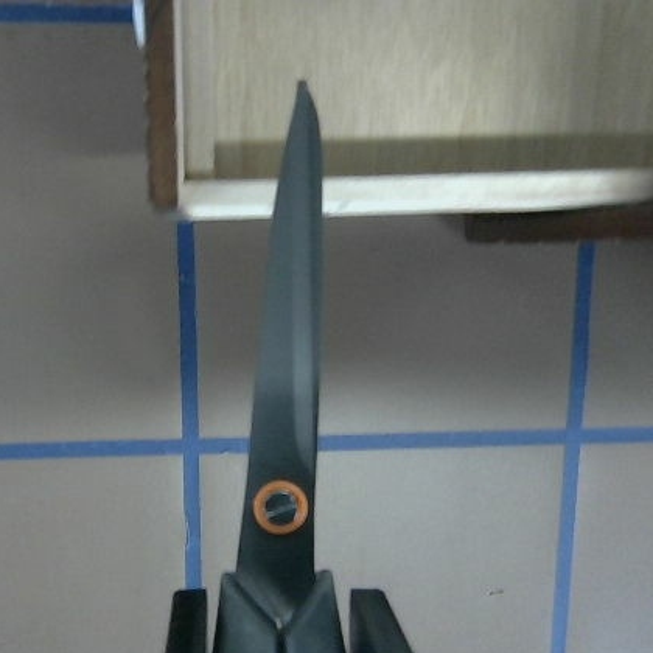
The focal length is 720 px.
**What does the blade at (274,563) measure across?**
I'd estimate 1.1 centimetres.

